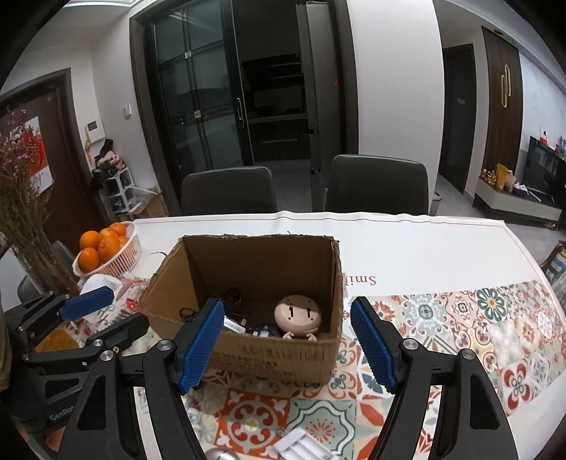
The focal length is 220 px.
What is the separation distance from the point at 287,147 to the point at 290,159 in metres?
0.207

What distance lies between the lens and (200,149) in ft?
4.825

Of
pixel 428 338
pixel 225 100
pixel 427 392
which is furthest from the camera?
pixel 225 100

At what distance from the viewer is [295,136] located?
297.8 centimetres

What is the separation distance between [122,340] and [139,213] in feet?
5.844

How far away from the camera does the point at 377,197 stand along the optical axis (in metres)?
0.707

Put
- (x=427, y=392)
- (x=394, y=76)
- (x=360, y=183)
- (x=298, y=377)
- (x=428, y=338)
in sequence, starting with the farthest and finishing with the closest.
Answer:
(x=394, y=76), (x=360, y=183), (x=428, y=338), (x=298, y=377), (x=427, y=392)

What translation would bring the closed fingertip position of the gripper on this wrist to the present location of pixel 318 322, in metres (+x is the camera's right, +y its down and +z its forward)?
(0.045, 0.078, 0.171)

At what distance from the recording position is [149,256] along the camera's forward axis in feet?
1.771

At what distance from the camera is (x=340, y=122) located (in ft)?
4.305

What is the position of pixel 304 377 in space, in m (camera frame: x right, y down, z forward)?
(0.022, 0.164, 0.232)

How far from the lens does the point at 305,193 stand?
7.537ft

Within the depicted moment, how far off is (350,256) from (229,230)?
333 mm

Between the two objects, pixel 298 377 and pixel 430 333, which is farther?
pixel 430 333

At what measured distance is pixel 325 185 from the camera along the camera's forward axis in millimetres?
1660

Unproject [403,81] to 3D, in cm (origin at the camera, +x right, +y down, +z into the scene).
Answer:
(69.2, -95.3, 87.8)

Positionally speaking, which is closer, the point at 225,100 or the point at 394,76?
the point at 394,76

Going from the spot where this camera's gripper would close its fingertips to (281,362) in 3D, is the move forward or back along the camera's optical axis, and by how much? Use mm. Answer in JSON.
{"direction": "forward", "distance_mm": 74}

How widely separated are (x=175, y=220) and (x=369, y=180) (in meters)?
0.691

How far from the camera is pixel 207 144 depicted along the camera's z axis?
144.1 centimetres

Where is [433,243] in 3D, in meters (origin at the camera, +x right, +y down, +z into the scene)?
(0.369, -0.001, 0.457)

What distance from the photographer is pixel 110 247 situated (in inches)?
16.47

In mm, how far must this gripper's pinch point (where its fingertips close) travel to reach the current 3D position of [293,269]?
186

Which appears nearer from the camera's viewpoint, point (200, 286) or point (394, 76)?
point (200, 286)

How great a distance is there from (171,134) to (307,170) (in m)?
1.903

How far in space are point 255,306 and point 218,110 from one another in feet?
4.685

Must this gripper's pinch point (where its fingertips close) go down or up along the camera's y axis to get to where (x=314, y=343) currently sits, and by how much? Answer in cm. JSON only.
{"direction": "down", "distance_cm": 4.6}
